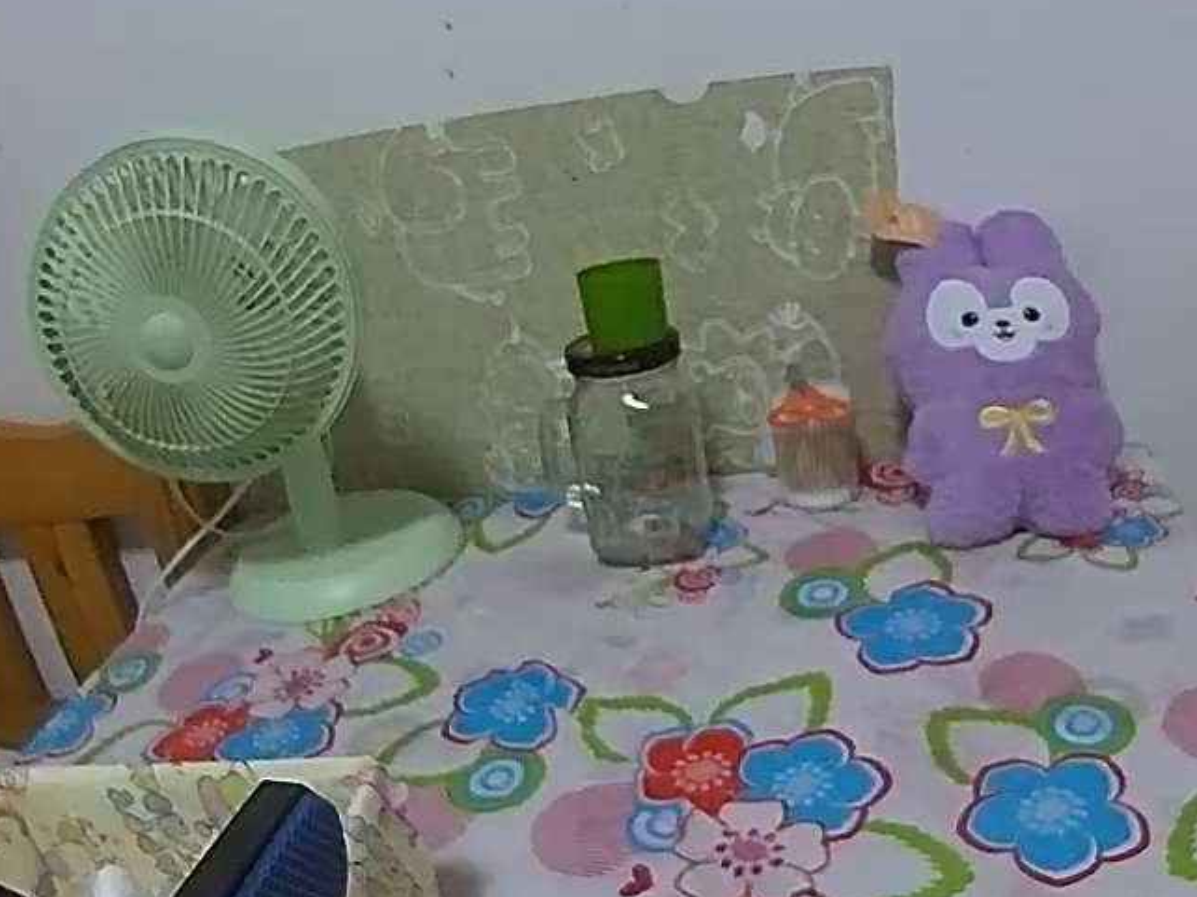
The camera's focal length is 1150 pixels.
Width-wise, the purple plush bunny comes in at 4.8 inches.
